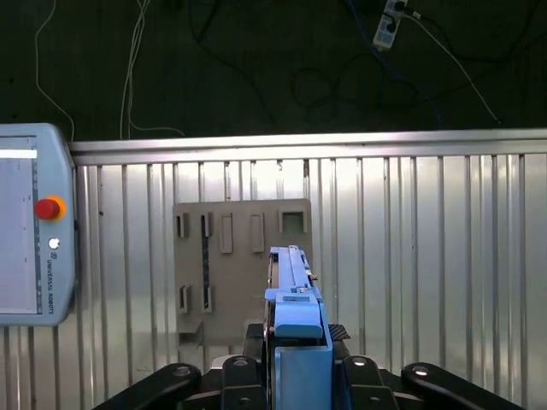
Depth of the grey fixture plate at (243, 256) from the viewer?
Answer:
about 504mm
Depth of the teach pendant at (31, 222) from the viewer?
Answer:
about 490mm
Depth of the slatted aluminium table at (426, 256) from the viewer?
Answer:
about 503mm
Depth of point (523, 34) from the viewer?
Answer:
about 1272mm
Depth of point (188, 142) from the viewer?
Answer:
about 515mm
